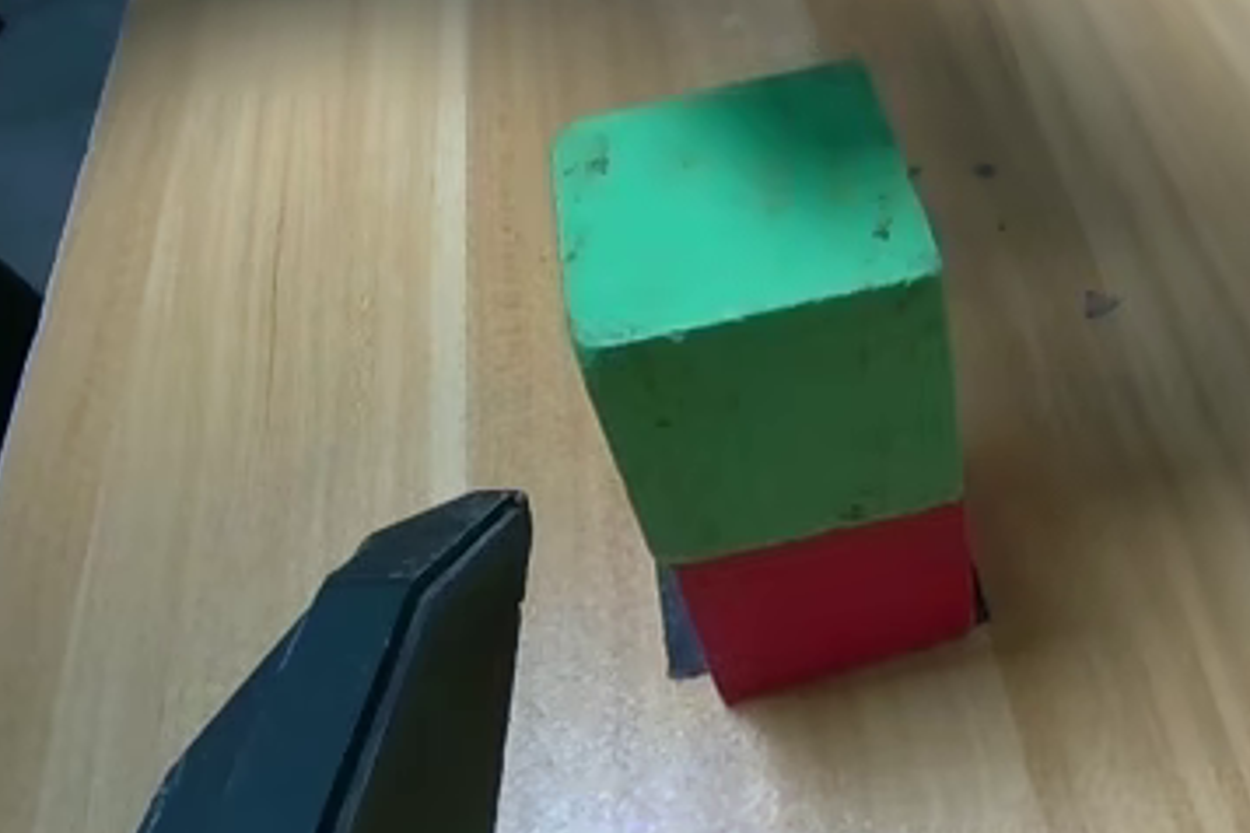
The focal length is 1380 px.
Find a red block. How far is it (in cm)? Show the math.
Pixel: (789, 610)
Endpoints: (698, 636), (970, 573)
Size in pixels = √((970 - 698)² + (636 - 573)²) = 279 px
Actual size ≈ 3.9 cm
Distance from the camera = focal length · actual size / size in pixels = 1380 · 3.9 / 279 = 19.3 cm
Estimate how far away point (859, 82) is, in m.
0.166
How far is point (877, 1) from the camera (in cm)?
31.5
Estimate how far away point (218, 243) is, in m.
0.291
